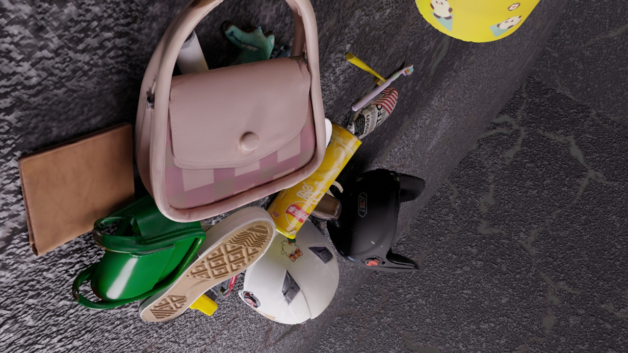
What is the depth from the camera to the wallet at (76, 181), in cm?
41.5
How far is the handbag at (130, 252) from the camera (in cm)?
48.5
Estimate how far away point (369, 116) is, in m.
0.87
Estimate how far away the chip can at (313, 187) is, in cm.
79.9
